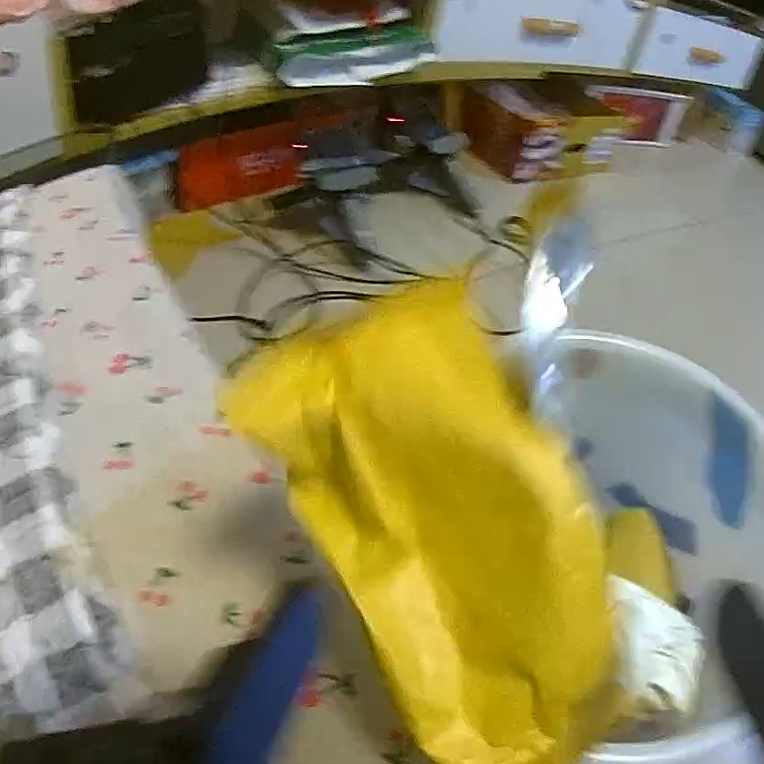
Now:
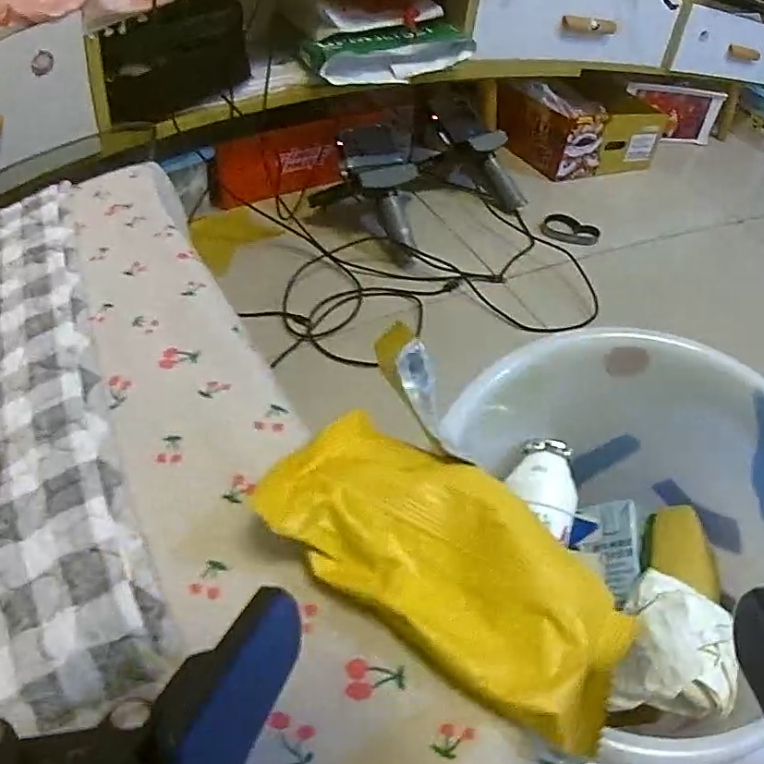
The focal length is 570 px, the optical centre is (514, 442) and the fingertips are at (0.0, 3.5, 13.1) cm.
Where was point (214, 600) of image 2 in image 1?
[164, 606]
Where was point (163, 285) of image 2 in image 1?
[116, 290]
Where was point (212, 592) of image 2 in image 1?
[161, 599]
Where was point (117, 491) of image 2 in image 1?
[68, 499]
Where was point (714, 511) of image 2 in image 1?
[670, 512]
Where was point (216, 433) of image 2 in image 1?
[166, 439]
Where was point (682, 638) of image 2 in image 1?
[636, 643]
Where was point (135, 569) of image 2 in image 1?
[86, 577]
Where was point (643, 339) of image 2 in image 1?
[599, 341]
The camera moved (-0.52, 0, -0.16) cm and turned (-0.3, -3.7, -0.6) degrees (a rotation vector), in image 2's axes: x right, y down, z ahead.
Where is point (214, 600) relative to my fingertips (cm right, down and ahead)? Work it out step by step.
In image 1: (164, 606)
Lens distortion: too large to triangulate
Depth ≈ 15.0 cm
Right of the camera ≈ -9.0 cm
Down from the camera ≈ 4.7 cm
Offset = (right, down, depth) - fingertips = (-9.0, 4.7, 15.0) - (0.0, 3.5, 13.1) = (-9.0, 1.2, 1.9) cm
Between the fingers? no
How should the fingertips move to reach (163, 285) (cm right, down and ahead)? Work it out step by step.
In image 1: (116, 290)
Lens distortion: too large to triangulate
Depth ≈ 22.4 cm
Right of the camera ≈ -16.5 cm
Down from the camera ≈ -7.4 cm
Offset = (right, down, depth) - fingertips = (-16.5, -7.4, 22.4) - (0.0, 3.5, 13.1) = (-16.5, -10.9, 9.3) cm
Between the fingers? no
